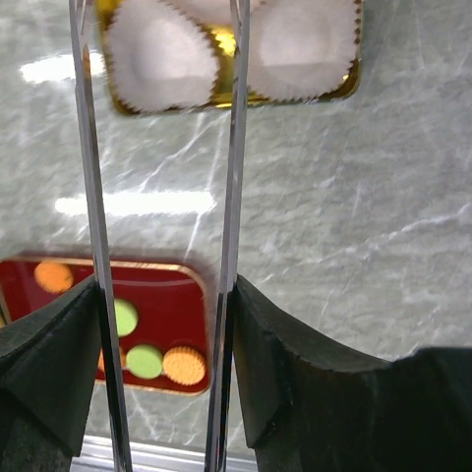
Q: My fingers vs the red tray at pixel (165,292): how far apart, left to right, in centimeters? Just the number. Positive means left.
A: 1.1
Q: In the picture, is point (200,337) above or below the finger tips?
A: Below.
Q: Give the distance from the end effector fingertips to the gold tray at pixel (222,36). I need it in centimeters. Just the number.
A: 19.6
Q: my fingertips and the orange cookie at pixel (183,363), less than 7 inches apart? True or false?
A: False.
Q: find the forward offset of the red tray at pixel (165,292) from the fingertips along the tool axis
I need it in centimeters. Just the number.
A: 12.9
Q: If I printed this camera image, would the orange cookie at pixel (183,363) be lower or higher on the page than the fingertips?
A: Lower.
